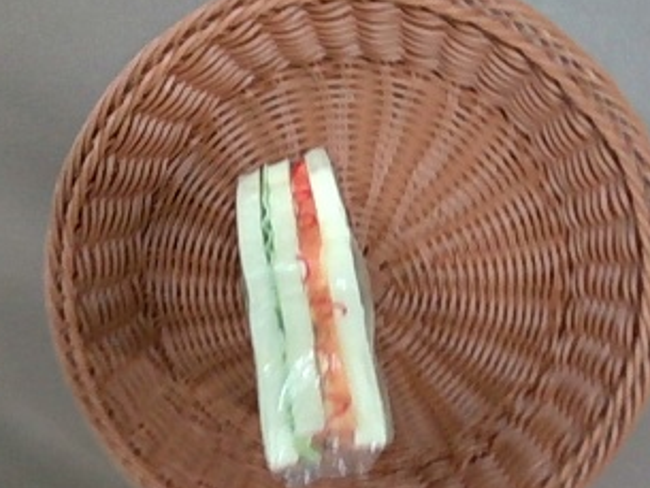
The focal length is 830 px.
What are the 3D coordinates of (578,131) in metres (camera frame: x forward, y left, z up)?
(0.382, -0.112, 0.049)

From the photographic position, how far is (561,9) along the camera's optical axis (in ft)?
1.355

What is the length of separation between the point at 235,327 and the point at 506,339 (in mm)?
142

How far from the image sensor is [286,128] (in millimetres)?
415

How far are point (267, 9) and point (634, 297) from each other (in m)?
0.211

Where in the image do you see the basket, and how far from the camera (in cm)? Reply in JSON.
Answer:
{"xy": [533, 160], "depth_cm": 41.7}

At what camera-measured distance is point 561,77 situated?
364mm

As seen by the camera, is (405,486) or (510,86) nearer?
(510,86)

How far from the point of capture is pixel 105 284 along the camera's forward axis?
416mm

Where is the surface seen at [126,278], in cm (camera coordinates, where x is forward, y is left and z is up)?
(42.8, 10.4, -1.8)

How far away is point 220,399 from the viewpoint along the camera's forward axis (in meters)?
0.447

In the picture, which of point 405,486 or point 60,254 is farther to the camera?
point 405,486

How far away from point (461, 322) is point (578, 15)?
15.7 centimetres

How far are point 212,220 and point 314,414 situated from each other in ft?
0.439

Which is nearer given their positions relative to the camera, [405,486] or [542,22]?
[542,22]

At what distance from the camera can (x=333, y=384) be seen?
1.107 feet

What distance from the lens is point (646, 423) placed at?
1.472 feet

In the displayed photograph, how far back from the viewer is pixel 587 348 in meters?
0.412
